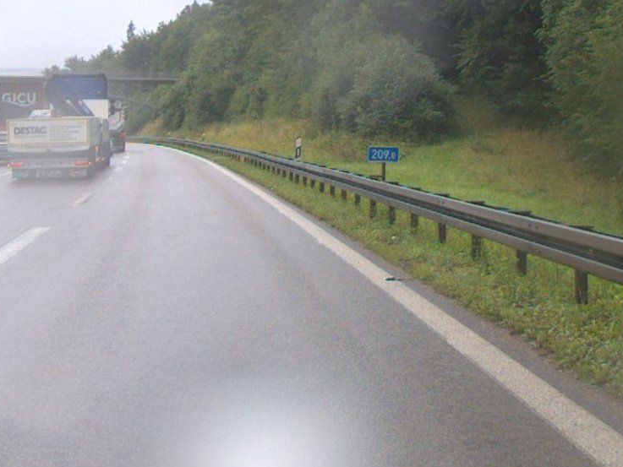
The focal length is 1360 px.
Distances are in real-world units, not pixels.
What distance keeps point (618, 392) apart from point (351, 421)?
1.73 m

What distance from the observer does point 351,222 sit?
21.9m

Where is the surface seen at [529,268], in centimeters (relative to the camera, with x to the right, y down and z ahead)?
(212, 31, 1350)

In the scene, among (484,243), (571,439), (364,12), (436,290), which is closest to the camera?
(571,439)

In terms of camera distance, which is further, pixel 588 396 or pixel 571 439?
pixel 588 396

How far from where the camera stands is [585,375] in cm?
877

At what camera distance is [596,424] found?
24.2ft

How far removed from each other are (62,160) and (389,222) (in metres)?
30.9

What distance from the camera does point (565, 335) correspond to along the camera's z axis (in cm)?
978

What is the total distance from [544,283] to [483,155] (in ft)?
125

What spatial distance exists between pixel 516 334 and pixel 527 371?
63.8 inches

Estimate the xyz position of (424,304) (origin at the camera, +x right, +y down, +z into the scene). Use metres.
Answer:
(0.99, 0.59, 12.20)

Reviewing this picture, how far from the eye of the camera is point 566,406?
7.72 meters

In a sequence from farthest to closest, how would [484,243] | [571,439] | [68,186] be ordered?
[68,186] → [484,243] → [571,439]

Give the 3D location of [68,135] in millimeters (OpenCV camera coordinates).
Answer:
(-7514, -2882, 41929)

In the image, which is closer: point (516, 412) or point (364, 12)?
point (516, 412)

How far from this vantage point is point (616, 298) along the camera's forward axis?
11268 mm

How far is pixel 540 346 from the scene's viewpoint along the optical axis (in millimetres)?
9949

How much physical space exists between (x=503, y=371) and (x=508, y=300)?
2468 millimetres

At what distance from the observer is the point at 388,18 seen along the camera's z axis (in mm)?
77949

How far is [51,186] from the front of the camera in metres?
42.0

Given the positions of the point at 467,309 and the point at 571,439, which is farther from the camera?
the point at 467,309

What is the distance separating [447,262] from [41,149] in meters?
28.8
